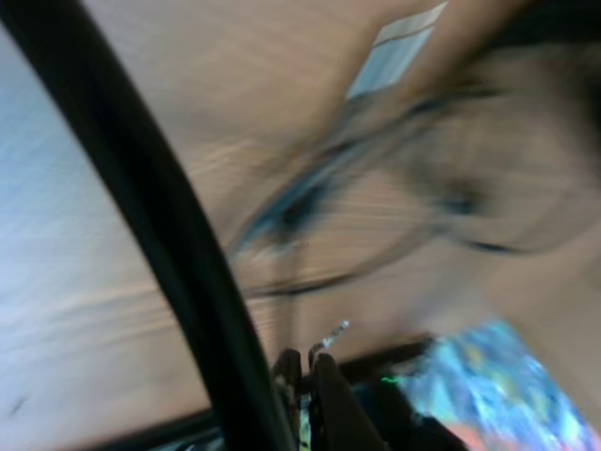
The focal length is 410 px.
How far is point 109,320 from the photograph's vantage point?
195 mm

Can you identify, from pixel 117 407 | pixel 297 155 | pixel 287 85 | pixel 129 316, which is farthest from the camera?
pixel 117 407

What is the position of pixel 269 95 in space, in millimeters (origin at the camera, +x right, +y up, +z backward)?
(-11, 45, -141)

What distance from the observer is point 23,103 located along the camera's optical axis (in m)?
0.106

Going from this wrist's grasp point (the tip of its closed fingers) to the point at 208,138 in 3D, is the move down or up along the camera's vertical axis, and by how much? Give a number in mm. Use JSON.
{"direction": "up", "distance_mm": 64}

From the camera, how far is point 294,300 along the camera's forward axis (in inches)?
11.06

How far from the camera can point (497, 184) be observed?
12.00 inches

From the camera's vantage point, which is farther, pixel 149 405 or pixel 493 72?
pixel 149 405

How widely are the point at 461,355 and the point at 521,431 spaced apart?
7.67 inches

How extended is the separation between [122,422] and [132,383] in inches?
2.48

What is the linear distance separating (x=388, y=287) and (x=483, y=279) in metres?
0.231

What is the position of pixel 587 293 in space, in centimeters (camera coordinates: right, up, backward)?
(55.0, -13.1, -75.7)

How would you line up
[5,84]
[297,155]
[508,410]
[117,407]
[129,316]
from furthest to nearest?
[508,410]
[117,407]
[129,316]
[297,155]
[5,84]

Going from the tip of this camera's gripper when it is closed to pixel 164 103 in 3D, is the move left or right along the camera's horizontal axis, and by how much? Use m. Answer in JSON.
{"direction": "left", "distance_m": 0.043}

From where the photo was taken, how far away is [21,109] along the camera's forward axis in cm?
10.7

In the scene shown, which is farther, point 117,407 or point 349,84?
point 117,407

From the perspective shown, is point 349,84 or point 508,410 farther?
point 508,410

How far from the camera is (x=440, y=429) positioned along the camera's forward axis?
449 millimetres

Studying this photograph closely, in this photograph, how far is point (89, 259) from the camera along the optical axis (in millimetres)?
159

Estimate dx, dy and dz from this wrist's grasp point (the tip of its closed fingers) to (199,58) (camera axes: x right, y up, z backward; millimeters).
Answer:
(-31, 83, -24)

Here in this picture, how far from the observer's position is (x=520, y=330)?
852mm

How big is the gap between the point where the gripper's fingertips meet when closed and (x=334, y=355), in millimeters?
365

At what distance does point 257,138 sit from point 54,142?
66 millimetres

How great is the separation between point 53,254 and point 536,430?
1013mm

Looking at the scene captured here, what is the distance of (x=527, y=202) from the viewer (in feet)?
1.219

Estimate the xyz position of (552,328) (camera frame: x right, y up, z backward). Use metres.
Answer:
(0.513, -0.210, -0.807)

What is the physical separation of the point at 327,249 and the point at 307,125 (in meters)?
0.104
